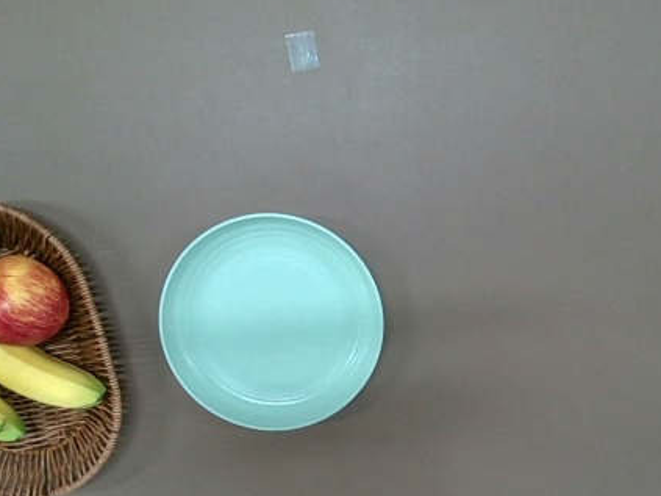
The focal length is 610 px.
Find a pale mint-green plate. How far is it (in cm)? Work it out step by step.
Pixel: (272, 321)
Endpoints: (160, 322), (383, 322)
Apparent size = 383 - 160 = 223 px
Actual size: about 19.9 cm
Distance from the camera = focal length * actual size / apparent size = 610 * 19.9 / 223 = 54.4 cm
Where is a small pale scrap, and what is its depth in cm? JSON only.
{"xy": [303, 58], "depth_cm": 51.2}
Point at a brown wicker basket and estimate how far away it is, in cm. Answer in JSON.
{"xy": [67, 445], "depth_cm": 57.0}
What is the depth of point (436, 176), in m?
0.535
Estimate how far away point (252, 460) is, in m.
0.591
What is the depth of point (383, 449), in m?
0.591
